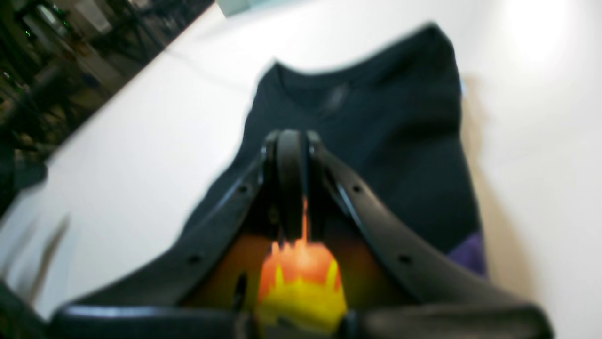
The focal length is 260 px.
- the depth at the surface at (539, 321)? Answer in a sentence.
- Looking through the camera, the surface at (539, 321) is about 3.7 cm away.
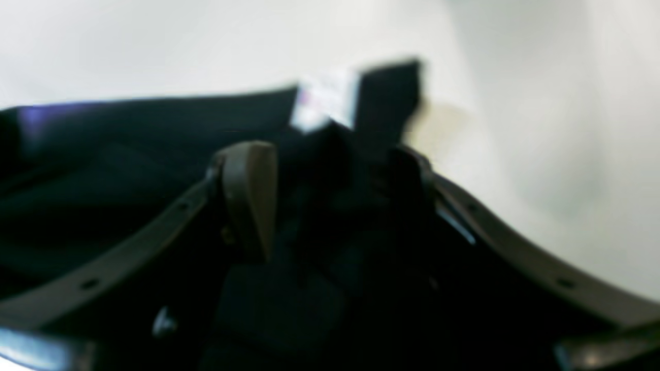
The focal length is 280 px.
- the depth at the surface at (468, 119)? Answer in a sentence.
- Looking through the camera, the surface at (468, 119) is about 19.6 cm away.
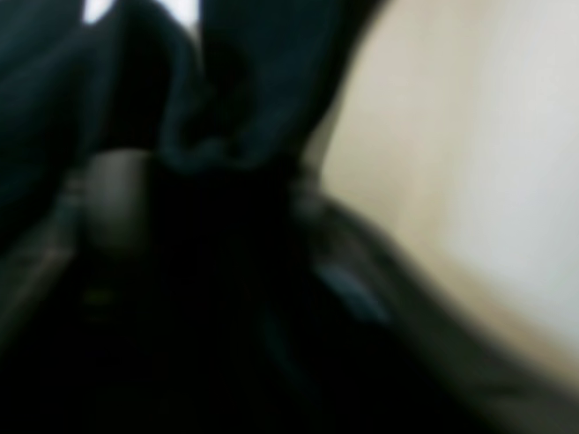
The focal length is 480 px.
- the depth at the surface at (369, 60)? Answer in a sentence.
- Looking through the camera, the surface at (369, 60) is about 12.6 cm away.
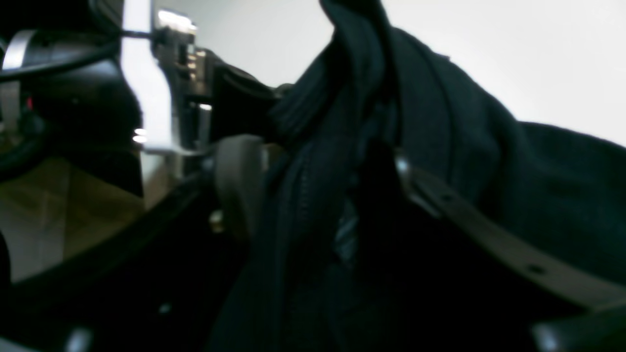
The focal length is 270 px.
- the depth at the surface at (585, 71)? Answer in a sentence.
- Looking through the camera, the surface at (585, 71) is about 16.3 cm away.
